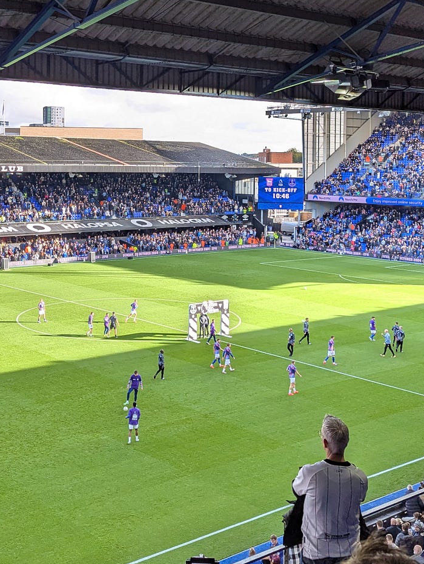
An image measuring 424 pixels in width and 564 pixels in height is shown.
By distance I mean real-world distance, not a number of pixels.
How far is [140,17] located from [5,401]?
13378 millimetres

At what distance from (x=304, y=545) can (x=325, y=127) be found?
70.6 metres

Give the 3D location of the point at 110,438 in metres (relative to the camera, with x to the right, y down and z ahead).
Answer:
(-2.63, 3.93, 20.21)

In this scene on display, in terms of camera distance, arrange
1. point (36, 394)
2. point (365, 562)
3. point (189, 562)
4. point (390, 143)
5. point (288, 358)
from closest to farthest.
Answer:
point (365, 562) → point (189, 562) → point (36, 394) → point (288, 358) → point (390, 143)

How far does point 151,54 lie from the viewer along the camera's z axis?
15132 millimetres

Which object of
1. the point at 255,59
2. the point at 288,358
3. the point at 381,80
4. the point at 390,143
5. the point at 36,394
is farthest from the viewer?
the point at 390,143

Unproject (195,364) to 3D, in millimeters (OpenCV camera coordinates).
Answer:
(-609, 2851, 27982)

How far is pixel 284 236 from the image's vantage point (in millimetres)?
74194

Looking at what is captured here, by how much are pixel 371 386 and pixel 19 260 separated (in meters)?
35.1

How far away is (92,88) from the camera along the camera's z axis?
1617 cm

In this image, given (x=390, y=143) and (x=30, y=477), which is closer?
(x=30, y=477)

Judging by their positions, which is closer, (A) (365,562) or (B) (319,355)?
(A) (365,562)

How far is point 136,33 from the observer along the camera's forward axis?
14.3 meters

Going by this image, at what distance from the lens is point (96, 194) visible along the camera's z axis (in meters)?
65.8

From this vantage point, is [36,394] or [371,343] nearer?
[36,394]

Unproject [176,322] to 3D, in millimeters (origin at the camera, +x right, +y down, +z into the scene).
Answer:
(-1642, 1743, 35128)

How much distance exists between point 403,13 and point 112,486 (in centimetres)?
1205

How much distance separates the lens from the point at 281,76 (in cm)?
1760

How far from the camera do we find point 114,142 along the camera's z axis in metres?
72.6

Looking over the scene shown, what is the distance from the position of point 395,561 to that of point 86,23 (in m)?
11.1

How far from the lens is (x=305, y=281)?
49686 mm

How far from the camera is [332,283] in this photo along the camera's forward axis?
4879 centimetres

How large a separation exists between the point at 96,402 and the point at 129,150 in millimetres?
50608
